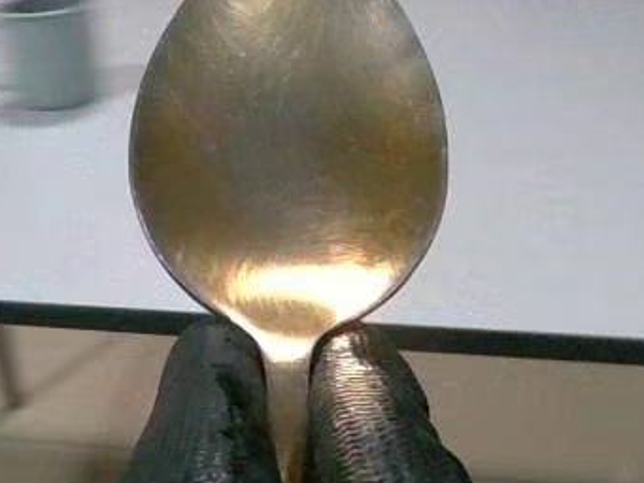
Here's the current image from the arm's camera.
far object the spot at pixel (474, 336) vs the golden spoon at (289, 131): The spot at pixel (474, 336).
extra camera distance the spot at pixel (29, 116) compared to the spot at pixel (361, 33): 441 mm.
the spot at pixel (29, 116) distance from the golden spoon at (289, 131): 502 mm.
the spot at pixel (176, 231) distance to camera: 115 mm.
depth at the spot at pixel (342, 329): 101 mm.
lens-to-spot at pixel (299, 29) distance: 118 mm.
